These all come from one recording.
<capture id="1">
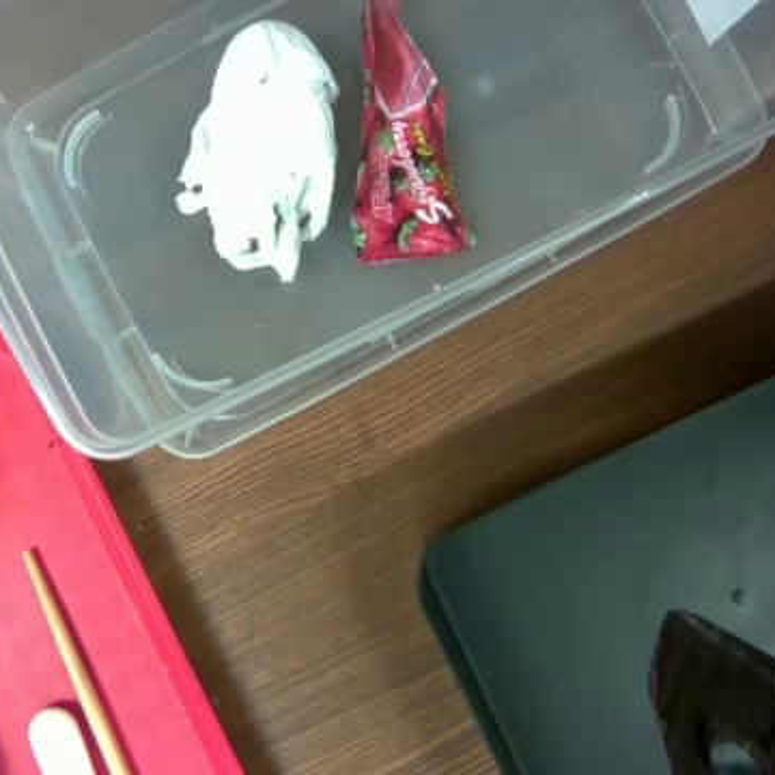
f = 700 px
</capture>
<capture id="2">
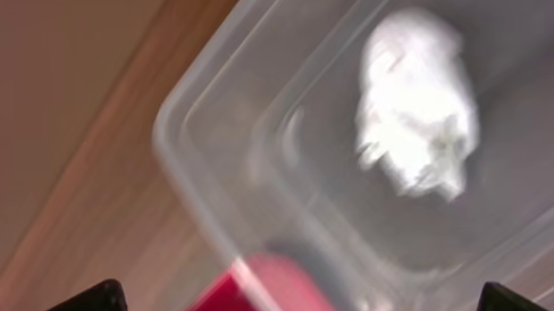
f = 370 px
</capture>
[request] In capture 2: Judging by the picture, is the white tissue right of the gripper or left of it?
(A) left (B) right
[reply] B
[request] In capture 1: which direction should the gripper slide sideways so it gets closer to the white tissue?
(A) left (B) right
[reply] A
